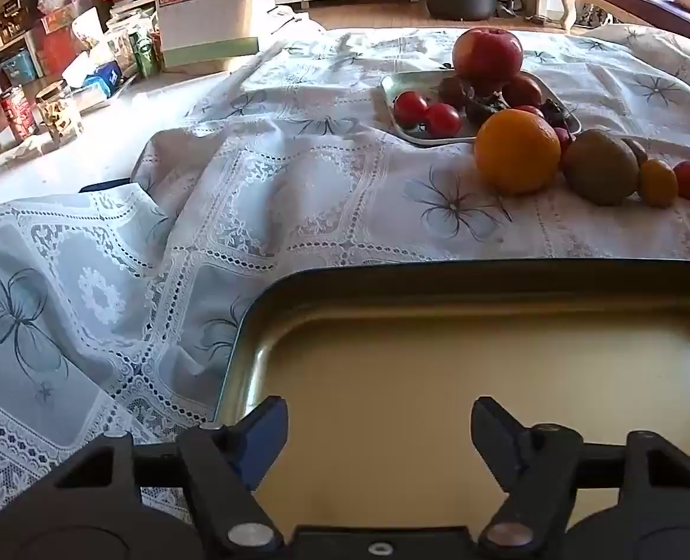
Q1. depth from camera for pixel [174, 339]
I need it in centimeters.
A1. 27.4 cm.

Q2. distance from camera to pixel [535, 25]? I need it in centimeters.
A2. 193.4 cm.

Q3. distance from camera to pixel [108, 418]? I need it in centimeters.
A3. 16.5 cm.

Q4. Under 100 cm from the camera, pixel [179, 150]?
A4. Yes.

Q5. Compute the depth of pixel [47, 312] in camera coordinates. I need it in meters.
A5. 0.198 m.

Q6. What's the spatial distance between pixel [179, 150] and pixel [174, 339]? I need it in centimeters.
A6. 30.4 cm.

